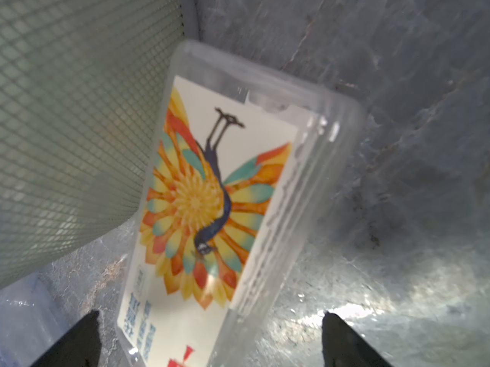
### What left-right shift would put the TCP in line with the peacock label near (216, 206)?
3 millimetres right

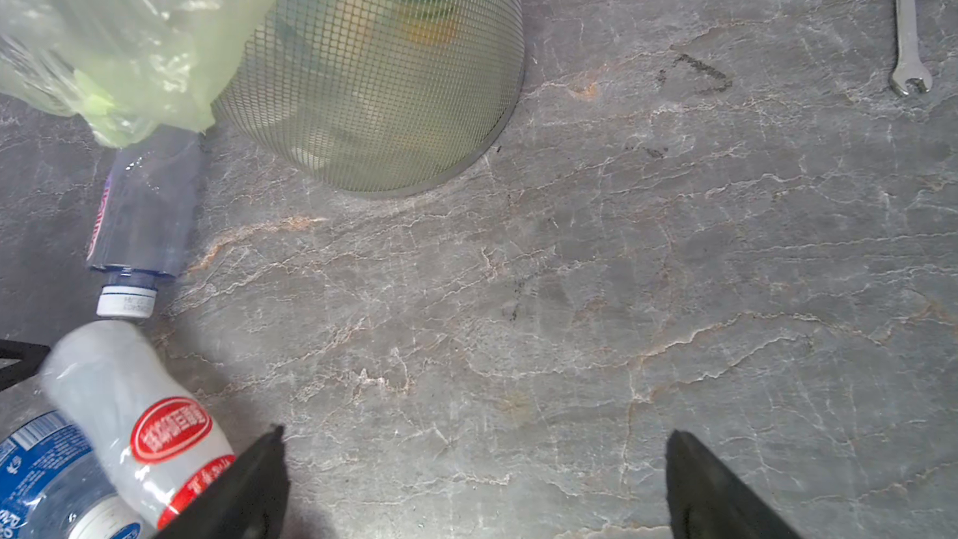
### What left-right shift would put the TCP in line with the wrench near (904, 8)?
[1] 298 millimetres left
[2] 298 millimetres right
[2]

